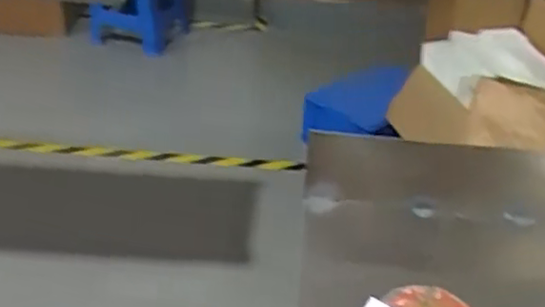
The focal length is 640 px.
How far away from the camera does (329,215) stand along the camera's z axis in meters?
0.796

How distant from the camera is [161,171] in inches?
100.84

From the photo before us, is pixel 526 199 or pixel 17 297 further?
pixel 17 297

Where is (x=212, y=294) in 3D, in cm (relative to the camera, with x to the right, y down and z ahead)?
(-18.3, 44.2, 200.2)

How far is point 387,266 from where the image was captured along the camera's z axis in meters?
0.815

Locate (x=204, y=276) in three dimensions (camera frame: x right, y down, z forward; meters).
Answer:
(-0.212, 0.391, 2.034)

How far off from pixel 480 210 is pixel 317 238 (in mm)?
207

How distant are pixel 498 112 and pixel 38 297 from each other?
1476 mm

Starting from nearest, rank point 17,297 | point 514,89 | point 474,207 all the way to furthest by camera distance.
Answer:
point 474,207 → point 514,89 → point 17,297

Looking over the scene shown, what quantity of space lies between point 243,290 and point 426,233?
1.240m

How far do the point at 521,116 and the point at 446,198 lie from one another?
0.779m

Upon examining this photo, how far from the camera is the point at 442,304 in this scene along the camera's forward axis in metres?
0.523

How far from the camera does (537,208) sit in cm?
78.4

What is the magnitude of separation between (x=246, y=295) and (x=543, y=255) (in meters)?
1.246

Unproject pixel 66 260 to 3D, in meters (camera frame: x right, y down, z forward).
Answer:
(-0.647, 0.345, 2.083)

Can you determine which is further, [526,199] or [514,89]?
[514,89]

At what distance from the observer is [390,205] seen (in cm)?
79.4

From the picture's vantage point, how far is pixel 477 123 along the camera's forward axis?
1544mm

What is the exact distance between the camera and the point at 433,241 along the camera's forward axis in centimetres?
79.5

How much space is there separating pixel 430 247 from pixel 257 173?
1.733 metres

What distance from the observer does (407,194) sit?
0.789m

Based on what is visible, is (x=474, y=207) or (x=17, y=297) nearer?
(x=474, y=207)

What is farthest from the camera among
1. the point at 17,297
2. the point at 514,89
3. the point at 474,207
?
the point at 17,297
